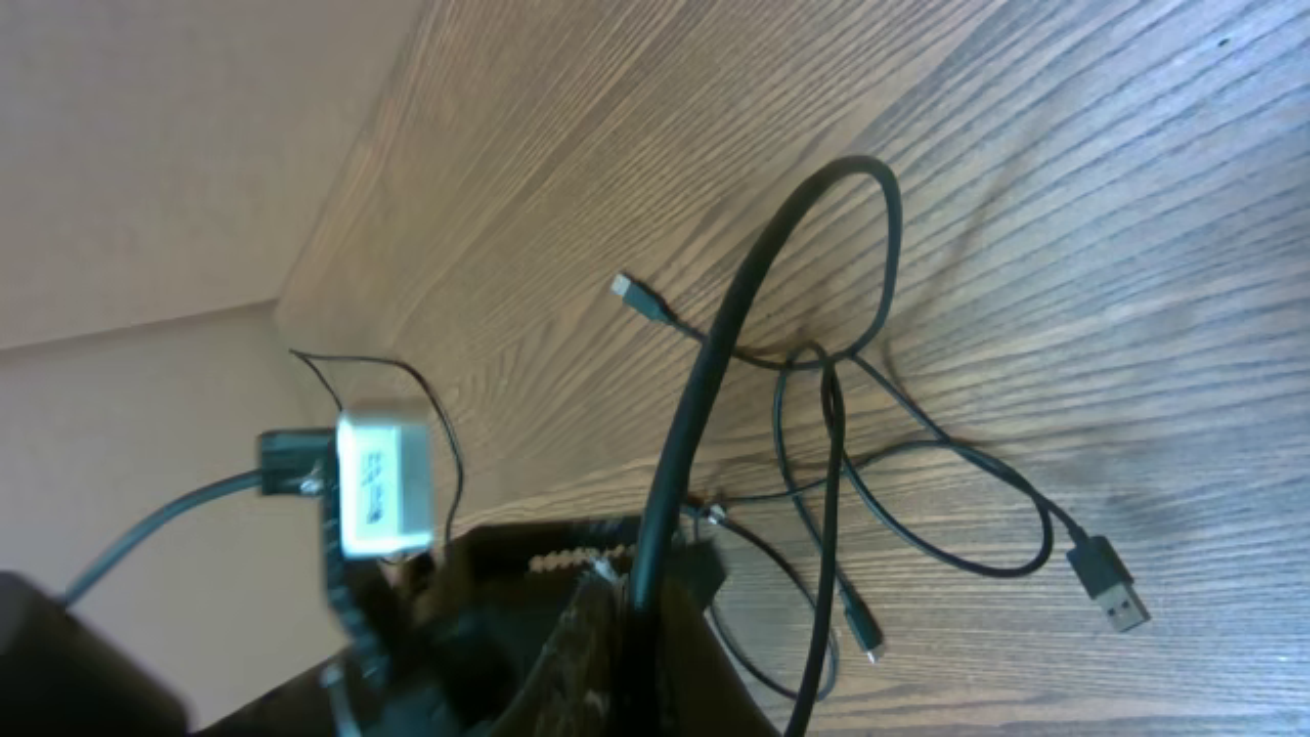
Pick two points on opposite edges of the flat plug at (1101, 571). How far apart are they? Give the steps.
Actual size ~ 4.1 cm
Edge pixels: (1080, 536), (1135, 627)
Size in pixels = sqrt((1135 - 1080)**2 + (627 - 536)**2) = 106 px
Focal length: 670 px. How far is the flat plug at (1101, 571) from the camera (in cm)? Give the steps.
Distance = focal length * actual size / size in pixels = 670 * 4.1 / 106 = 25.9 cm
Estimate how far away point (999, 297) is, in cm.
27.3
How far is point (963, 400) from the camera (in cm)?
29.6
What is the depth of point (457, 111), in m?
0.51
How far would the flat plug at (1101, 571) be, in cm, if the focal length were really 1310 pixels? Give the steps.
Distance = focal length * actual size / size in pixels = 1310 * 4.1 / 106 = 50.7 cm
